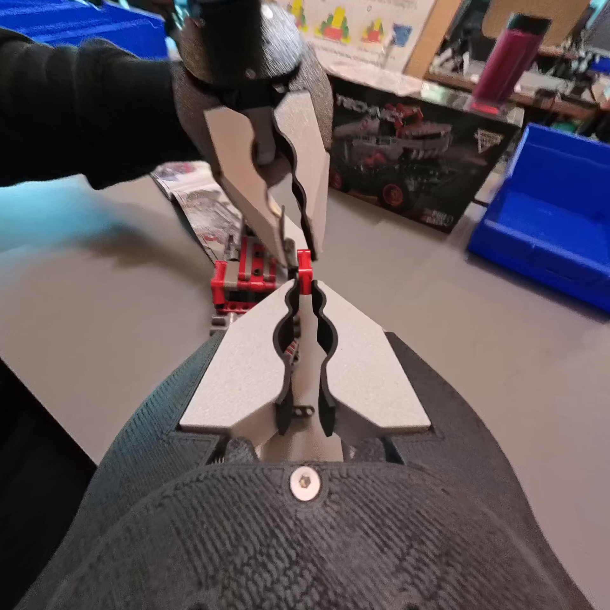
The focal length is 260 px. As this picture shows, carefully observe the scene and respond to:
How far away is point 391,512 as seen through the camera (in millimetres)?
46

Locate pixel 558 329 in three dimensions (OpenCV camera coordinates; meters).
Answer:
(0.284, 0.028, 0.287)

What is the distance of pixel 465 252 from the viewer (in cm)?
35.8

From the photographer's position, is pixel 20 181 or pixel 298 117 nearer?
pixel 298 117

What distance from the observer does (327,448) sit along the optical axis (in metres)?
0.19

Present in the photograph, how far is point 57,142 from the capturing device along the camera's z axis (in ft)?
0.74

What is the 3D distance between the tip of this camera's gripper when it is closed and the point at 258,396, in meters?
0.09

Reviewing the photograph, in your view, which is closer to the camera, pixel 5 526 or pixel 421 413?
pixel 421 413

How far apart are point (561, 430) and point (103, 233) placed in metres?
0.50

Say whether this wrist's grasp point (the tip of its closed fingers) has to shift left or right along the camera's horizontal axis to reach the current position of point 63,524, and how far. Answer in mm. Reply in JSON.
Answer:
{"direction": "left", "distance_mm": 197}

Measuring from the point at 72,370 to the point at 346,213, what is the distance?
364 millimetres

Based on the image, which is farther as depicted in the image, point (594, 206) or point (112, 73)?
point (594, 206)

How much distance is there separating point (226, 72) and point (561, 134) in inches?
22.22

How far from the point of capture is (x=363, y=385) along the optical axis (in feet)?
0.24

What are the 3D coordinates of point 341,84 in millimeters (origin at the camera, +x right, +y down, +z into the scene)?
(47, -285, 332)

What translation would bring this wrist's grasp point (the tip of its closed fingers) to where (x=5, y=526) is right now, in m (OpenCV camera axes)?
(-0.232, 0.186, 0.045)

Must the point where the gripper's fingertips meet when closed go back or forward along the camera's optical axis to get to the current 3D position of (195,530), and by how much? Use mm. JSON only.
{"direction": "back", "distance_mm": 109}

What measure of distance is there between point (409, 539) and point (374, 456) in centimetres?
1.6

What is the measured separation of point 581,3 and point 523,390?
166.7 cm

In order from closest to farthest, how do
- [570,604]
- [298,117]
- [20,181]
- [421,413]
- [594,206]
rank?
[570,604] < [421,413] < [298,117] < [20,181] < [594,206]

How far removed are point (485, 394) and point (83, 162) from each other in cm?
42.7

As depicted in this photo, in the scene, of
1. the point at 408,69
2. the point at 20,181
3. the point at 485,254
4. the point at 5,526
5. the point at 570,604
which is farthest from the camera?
the point at 408,69

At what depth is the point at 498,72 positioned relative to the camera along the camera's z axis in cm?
40.4

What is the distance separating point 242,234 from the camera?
191 millimetres

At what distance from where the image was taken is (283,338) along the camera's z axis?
104 millimetres

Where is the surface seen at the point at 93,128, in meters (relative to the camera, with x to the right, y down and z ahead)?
(-0.180, -0.149, 0.217)

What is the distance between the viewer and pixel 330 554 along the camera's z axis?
4.1 centimetres
